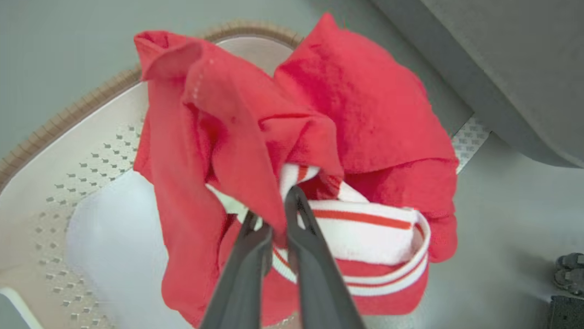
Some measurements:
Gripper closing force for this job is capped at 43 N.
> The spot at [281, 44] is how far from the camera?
The depth is 23.4 centimetres.
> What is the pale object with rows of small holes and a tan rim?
A basket, probably for laundry.
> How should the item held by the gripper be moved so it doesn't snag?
Lift it slowly, clear of nearby edges.
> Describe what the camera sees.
A dark two-fingered gripper is pinching a bunched-up red cloth item with white striped trim. Below it is a pale container with small holes and a tan rim, resting on a grey surface. A large grey object fills the upper right corner.
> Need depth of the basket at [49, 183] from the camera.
Estimated at 20.2 centimetres.
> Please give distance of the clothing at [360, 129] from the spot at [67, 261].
Close to 27.5 centimetres.
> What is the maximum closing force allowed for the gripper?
The closing force is capped at 43 N.
